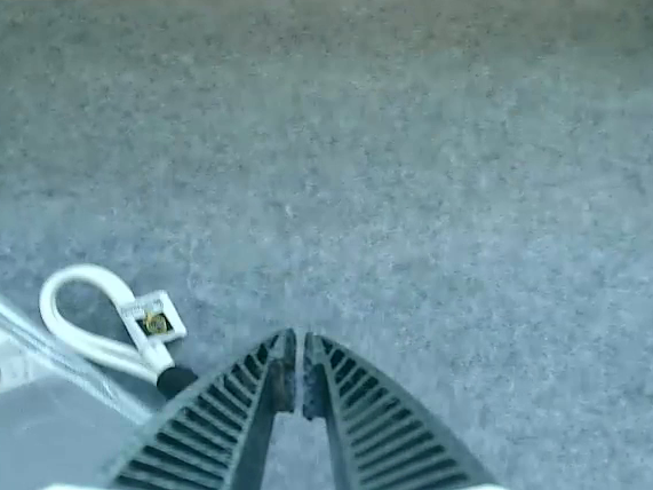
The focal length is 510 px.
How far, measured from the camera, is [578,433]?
24.2 cm

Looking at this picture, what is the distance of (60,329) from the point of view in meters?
0.274

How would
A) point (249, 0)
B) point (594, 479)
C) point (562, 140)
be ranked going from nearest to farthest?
point (594, 479), point (562, 140), point (249, 0)

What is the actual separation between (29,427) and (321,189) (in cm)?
20.5

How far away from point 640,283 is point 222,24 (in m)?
0.375

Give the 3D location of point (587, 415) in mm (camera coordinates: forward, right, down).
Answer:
(247, 125, 82)

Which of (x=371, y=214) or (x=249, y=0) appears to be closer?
(x=371, y=214)

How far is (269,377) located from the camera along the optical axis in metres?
0.112

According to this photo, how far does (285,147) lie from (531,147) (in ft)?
0.552

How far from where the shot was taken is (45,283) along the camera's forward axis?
30.1 centimetres

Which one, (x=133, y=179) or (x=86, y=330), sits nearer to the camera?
(x=86, y=330)

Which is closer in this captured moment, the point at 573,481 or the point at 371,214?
the point at 573,481

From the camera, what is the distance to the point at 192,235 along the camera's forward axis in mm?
317

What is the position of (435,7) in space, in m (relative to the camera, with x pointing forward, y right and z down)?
(0.451, 0.095, -0.207)

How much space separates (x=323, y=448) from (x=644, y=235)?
22.4cm

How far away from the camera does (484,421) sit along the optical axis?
24.7cm

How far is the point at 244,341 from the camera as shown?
0.275m

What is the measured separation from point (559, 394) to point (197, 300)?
196 millimetres

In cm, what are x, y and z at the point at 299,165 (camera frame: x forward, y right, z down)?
(34.8, -1.9, -5.4)

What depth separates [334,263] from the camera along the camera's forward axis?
30.1cm

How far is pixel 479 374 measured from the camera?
260 millimetres

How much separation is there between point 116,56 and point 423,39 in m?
0.252

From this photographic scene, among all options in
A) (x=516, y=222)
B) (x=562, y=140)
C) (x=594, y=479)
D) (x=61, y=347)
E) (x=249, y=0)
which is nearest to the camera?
(x=594, y=479)
